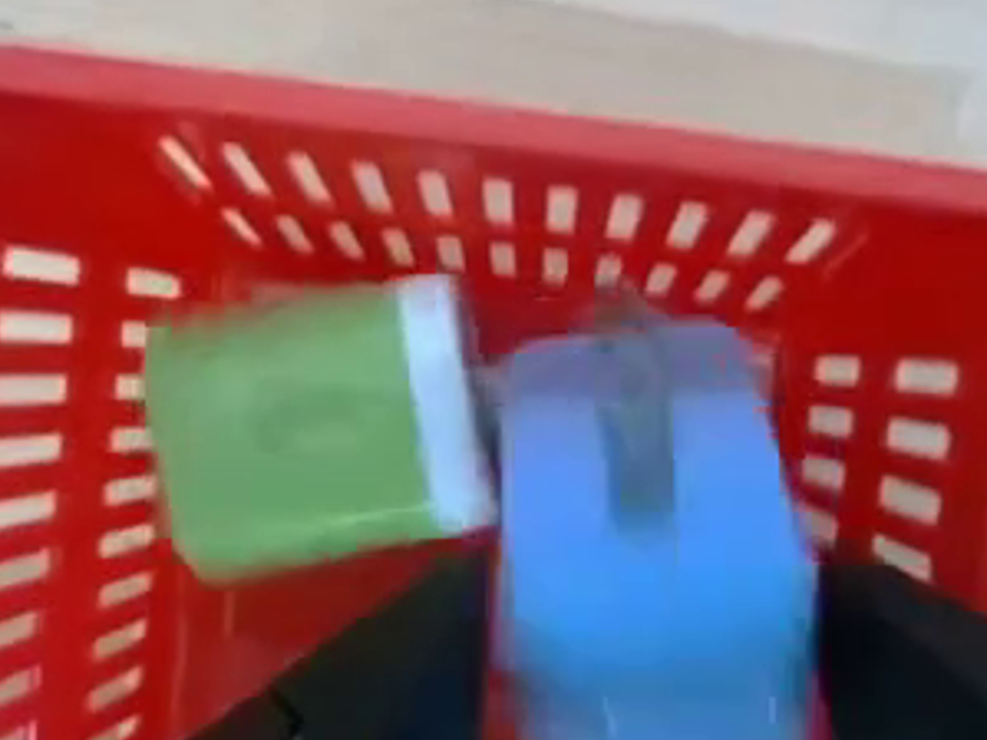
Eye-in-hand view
Suppose the red bin at <8, 322> gets bumped leftward in the photo. Does that move it toward the centre?
[a] no
[b] yes
[a] no
If I push the blue block at <648, 553> from its left side, will it move toward the centre or away from the centre of the photo?
[a] away from the centre
[b] toward the centre
[a] away from the centre
To pan the camera from the blue block at <648, 553> toward the green block at <305, 427>, which way should it turn, left or right?
[a] left
[b] right
[a] left
Which image direction, right or left, takes a centred tool toward the green block at <305, 427>?
[a] right
[b] left
[b] left
